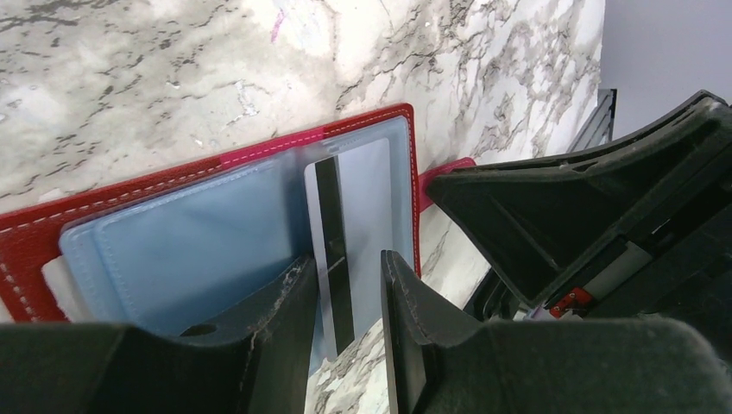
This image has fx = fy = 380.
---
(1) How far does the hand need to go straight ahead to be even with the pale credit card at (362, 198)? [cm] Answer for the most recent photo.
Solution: About 2.5 cm.
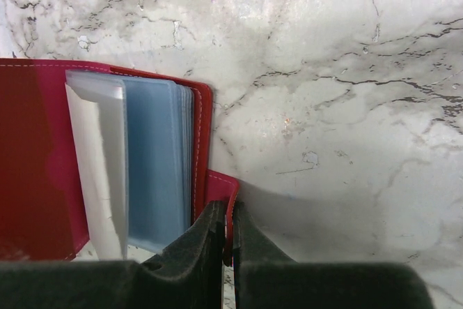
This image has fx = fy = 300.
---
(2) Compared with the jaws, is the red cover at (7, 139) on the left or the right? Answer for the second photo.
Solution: Left.
